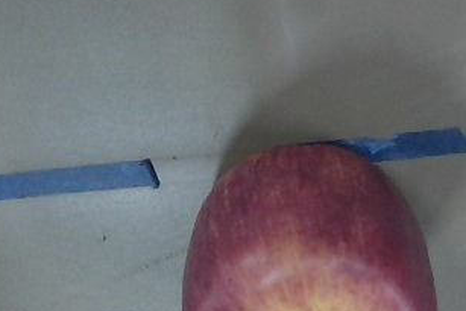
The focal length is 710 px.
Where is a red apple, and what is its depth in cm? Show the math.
Pixel: (311, 305)
Edges: (184, 291), (433, 291)
Size in the image = 433 − 184 = 249 px
Actual size ≈ 6.7 cm
Distance = focal length × actual size / size in the image = 710 × 6.7 / 249 = 19.1 cm
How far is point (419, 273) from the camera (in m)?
0.19
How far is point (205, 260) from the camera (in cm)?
18.6
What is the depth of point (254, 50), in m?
0.21
